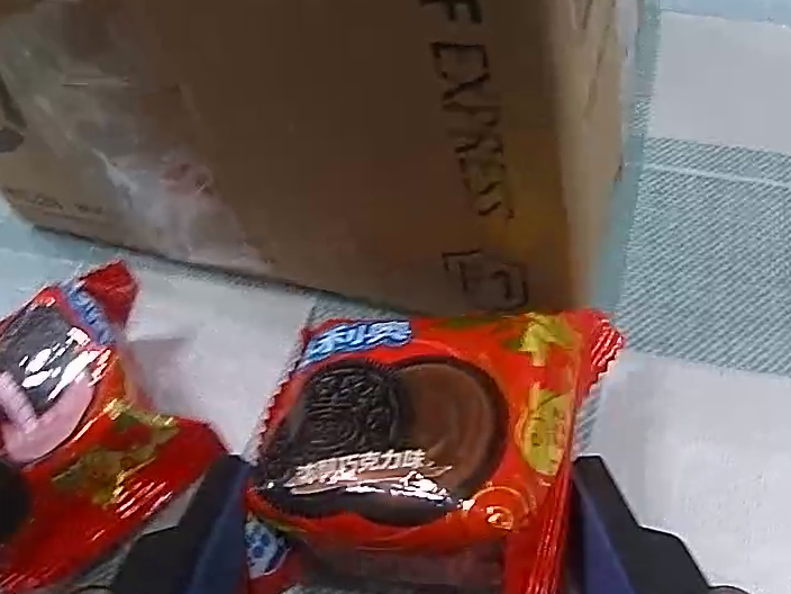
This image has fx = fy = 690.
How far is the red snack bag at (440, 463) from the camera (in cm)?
12.6
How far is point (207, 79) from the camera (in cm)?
13.3
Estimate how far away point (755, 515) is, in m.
0.131
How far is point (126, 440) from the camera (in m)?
0.150
